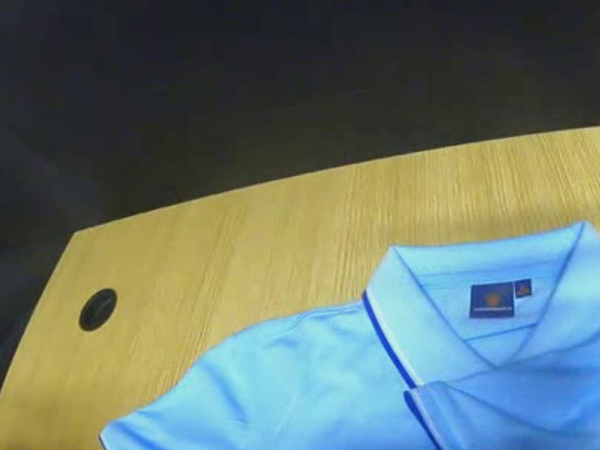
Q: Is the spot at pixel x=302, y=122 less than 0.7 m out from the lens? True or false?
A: true
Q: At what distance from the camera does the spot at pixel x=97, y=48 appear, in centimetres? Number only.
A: 33.0
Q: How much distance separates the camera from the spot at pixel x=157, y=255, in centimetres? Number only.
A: 47.4
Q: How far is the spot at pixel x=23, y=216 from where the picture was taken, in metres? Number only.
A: 0.481
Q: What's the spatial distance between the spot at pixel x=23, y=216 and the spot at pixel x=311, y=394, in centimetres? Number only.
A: 40.4
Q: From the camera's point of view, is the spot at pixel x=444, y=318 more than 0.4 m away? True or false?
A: false
